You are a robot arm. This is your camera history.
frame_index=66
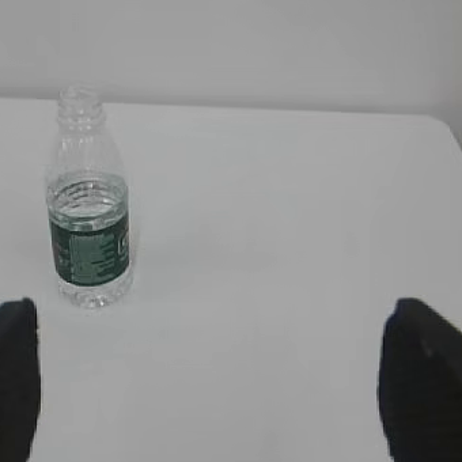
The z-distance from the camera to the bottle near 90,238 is 47.5 centimetres.
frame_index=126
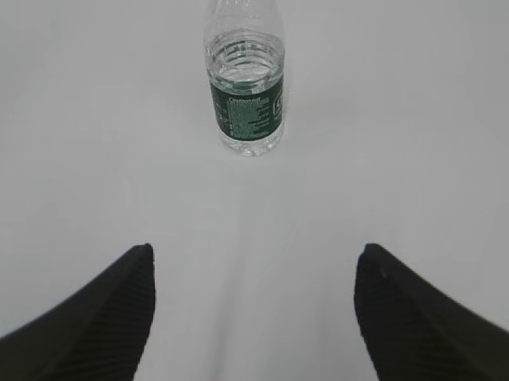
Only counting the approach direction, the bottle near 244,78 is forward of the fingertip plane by 17.9 centimetres.
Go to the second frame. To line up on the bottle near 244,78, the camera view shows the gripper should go up.
